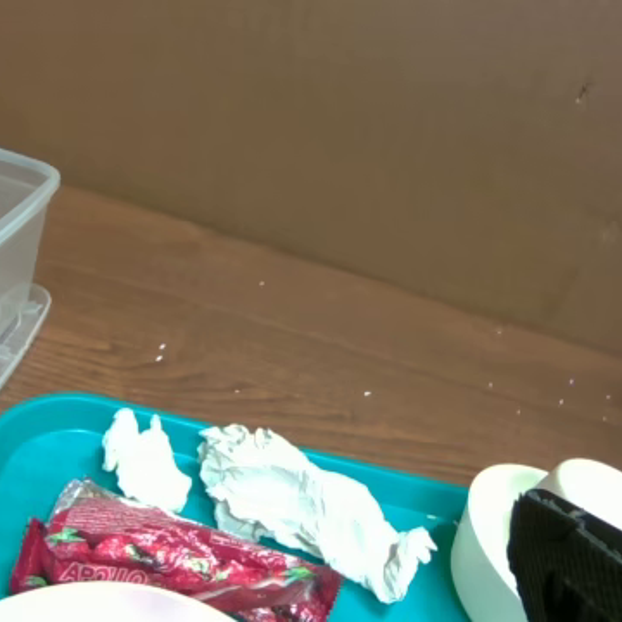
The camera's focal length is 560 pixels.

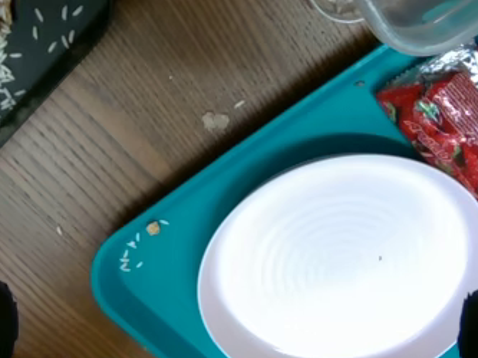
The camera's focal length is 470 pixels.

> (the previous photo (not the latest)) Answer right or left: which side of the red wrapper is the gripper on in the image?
right
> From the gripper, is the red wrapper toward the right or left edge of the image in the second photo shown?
right
